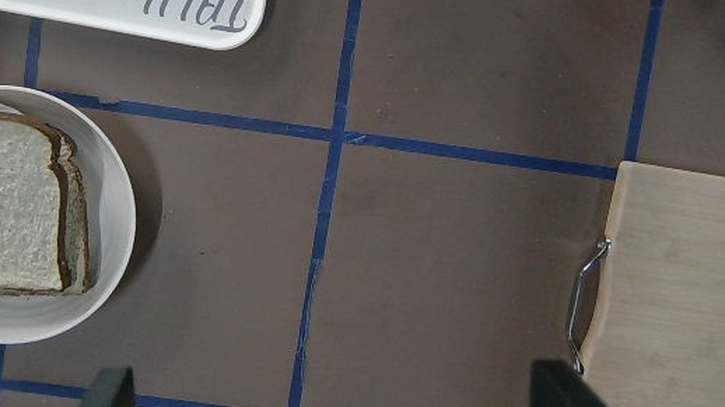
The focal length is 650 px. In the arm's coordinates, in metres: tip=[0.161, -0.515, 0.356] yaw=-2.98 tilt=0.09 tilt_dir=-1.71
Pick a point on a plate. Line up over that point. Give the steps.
Plate: pixel (2, 319)
Where the gripper would land: (285, 204)
Error right in the image ~ -0.225 m
Error up in the image ~ -0.085 m
Image right, in the arm's axes = (cos(yaw), sin(yaw)) = (cos(-2.98), sin(-2.98)) = (-0.987, -0.161)
Image up, in the arm's axes = (-sin(yaw), cos(yaw)) = (0.161, -0.987)
Move = error right * image right + error up * image up = -0.225 * (-0.987, -0.161) + (-0.085) * (0.161, -0.987) = (0.208, 0.120) m
Goal = tip + move = (0.161, -0.515) + (0.208, 0.120) = (0.369, -0.395) m
Distance to move = sqrt(0.208**2 + 0.120**2) = 0.240 m
Already lined up (within 0.02 m)? 0.240 >= 0.02, so no
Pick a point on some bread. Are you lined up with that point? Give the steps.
Bread: pixel (2, 189)
Where the gripper would land: (285, 204)
Error right in the image ~ -0.205 m
Error up in the image ~ 0.020 m
Image right, in the arm's axes = (cos(yaw), sin(yaw)) = (cos(-2.98), sin(-2.98)) = (-0.987, -0.161)
Image up, in the arm's axes = (-sin(yaw), cos(yaw)) = (0.161, -0.987)
Move = error right * image right + error up * image up = -0.205 * (-0.987, -0.161) + 0.020 * (0.161, -0.987) = (0.206, 0.013) m
Goal = tip + move = (0.161, -0.515) + (0.206, 0.013) = (0.367, -0.502) m
Distance to move = sqrt(0.206**2 + 0.013**2) = 0.206 m
Lined up (within 0.02 m)? 0.206 >= 0.02, so no
